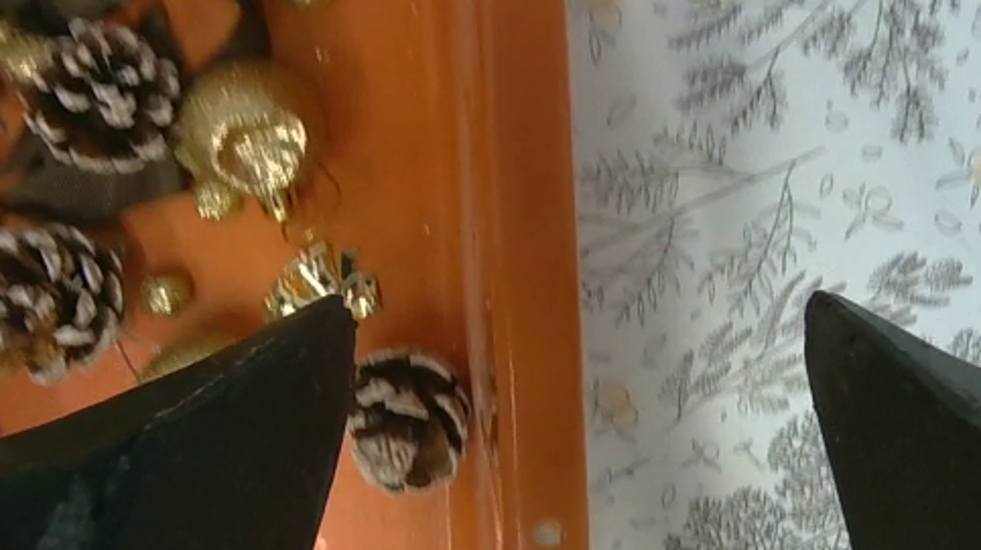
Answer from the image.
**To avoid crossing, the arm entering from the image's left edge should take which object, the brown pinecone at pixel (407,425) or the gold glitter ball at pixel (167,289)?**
the gold glitter ball

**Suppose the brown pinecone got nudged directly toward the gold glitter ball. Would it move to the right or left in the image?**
left

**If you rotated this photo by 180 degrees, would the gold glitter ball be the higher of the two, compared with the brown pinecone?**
no

